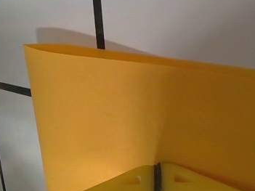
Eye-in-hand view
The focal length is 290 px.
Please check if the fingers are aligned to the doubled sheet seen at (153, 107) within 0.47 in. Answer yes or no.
No.

